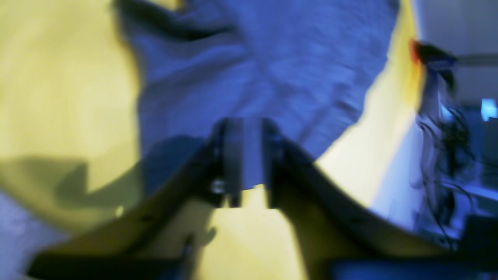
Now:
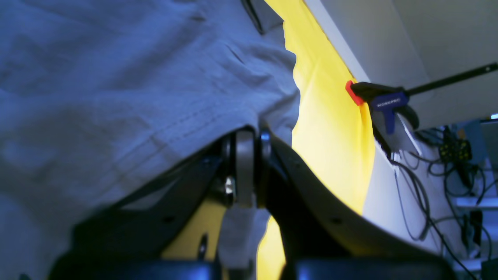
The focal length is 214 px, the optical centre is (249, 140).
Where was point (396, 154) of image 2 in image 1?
[422, 124]
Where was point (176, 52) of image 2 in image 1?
out of view
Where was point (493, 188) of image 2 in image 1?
[477, 180]
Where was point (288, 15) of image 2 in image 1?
out of view
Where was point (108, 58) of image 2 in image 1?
out of view
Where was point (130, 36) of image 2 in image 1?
out of view
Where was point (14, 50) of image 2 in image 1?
out of view
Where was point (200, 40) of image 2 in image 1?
out of view
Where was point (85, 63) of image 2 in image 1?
out of view
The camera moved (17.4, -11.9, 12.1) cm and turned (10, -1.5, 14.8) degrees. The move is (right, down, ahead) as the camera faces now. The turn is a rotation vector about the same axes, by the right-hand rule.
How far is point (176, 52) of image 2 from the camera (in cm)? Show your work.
Same point in image 1: out of view, so can't triangulate
Estimated depth ≈ 19.4 cm
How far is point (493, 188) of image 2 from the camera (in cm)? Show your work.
Same point in image 1: (477, 180)
Lens distortion: too large to triangulate
Estimated depth ≈ 78.9 cm
